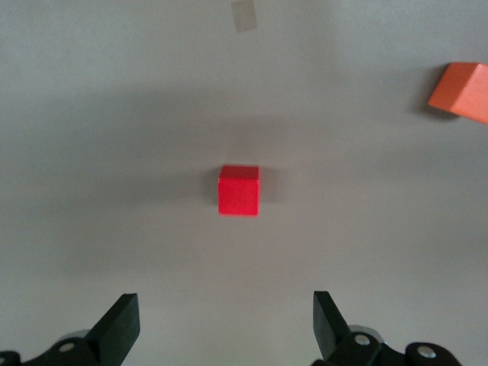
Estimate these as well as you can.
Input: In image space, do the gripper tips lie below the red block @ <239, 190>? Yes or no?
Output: Yes.
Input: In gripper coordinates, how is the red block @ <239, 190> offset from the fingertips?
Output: 0.1 centimetres right, 4.1 centimetres up, 18.9 centimetres forward.
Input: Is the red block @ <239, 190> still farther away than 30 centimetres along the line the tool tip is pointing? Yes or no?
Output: No.
